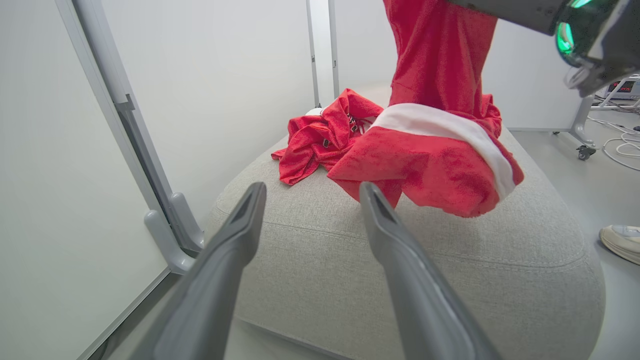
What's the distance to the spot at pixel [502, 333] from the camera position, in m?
about 0.248 meters
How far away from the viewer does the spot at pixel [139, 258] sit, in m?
about 0.559 meters
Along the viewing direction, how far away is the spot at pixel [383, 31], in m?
about 1.258 meters
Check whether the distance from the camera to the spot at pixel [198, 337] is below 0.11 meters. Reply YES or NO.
YES
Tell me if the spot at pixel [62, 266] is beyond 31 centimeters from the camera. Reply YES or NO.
YES
